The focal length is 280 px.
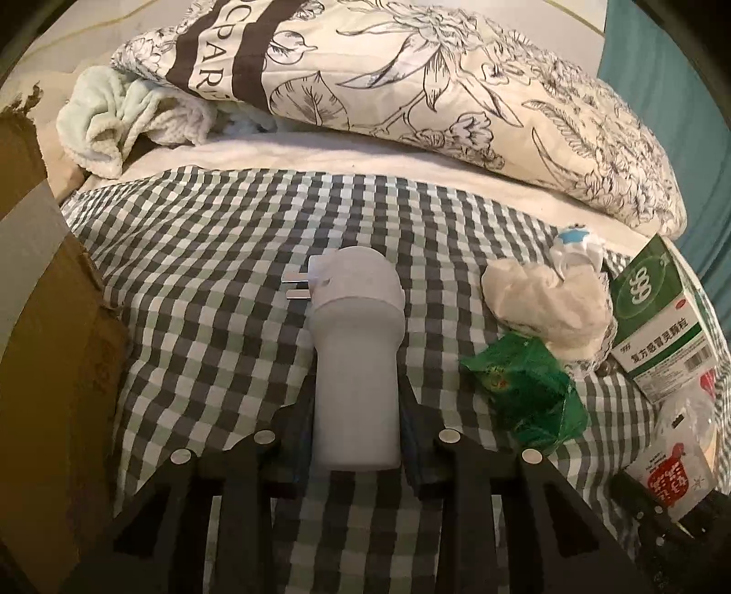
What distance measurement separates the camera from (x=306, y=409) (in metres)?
0.091

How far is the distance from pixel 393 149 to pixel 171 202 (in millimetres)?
261

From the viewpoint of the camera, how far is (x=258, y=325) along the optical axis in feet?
0.460

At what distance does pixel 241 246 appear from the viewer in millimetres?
176

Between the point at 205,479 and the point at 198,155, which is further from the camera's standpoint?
the point at 198,155

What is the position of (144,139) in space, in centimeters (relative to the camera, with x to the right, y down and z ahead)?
(-36.0, -29.6, 30.7)

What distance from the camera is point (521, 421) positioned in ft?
0.352

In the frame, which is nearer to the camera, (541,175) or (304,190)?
(304,190)

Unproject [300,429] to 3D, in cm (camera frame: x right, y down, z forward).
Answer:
(-1.7, 3.6, 8.1)

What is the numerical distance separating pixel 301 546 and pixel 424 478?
2.41 inches

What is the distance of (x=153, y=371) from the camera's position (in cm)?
11.9

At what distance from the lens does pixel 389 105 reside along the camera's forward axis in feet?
0.714

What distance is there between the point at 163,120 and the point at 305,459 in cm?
47.5

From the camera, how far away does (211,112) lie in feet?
0.946

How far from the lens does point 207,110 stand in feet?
0.922

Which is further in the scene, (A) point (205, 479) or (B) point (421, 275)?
(B) point (421, 275)

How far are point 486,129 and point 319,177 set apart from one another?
7.03 inches
